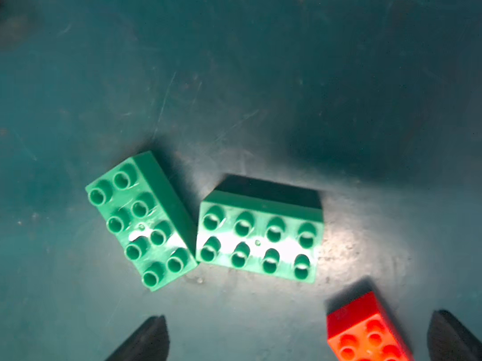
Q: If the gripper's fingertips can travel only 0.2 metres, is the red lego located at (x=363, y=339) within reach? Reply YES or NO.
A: YES
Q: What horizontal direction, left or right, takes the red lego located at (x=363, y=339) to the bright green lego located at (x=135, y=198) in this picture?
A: left
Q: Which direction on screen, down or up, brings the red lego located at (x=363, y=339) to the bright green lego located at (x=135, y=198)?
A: up
